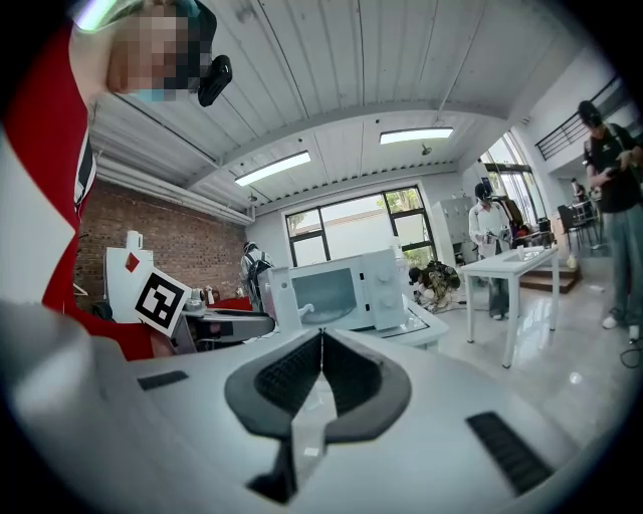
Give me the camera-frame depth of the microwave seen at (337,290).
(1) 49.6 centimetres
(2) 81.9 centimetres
1
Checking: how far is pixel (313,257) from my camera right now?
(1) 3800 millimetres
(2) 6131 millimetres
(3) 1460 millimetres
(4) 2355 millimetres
1
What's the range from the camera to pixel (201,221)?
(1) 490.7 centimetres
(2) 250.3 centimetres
2
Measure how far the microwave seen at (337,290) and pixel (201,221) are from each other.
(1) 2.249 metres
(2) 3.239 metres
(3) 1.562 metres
2
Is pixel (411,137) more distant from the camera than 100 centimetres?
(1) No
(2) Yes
2
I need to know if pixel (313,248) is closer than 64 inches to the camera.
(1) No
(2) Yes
1
